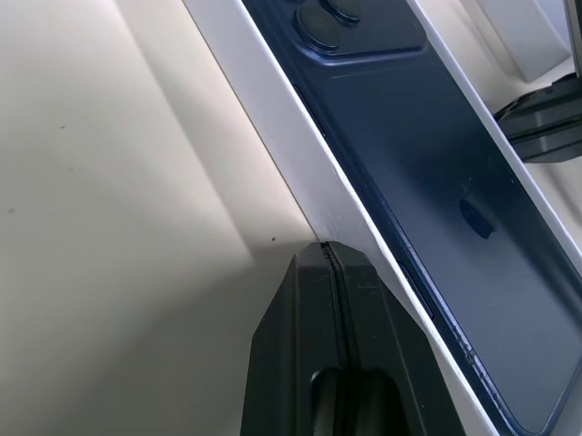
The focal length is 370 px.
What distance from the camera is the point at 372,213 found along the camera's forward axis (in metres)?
0.096

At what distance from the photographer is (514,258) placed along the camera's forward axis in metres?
0.123

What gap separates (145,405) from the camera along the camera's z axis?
0.074m

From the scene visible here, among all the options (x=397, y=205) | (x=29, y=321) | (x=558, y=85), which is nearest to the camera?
(x=29, y=321)

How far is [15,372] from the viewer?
68 mm

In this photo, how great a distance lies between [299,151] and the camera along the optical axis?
0.101 meters

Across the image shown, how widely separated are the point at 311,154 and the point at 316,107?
0.013 m

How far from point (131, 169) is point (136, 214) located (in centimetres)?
1.3

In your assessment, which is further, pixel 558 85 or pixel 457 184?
pixel 558 85

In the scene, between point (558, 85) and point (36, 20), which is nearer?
point (36, 20)

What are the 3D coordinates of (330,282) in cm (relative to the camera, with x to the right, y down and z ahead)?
(0.8, 1.3, 7.3)

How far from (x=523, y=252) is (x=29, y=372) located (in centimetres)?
14.6

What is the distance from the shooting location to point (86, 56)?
10.0 cm

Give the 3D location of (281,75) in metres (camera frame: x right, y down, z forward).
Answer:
(-0.002, -0.038, 0.098)

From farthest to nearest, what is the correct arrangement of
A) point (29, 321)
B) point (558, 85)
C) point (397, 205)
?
point (558, 85)
point (397, 205)
point (29, 321)

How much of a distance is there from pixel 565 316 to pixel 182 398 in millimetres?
130

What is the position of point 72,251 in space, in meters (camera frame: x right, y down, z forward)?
(-0.048, 0.007, 0.080)

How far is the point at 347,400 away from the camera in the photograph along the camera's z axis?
0.061 metres

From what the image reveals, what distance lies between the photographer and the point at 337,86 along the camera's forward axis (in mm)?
107

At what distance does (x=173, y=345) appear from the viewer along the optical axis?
0.269ft

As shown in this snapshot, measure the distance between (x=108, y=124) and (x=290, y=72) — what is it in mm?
50

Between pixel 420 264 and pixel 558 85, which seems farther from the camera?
pixel 558 85

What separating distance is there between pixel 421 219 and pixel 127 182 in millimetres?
78
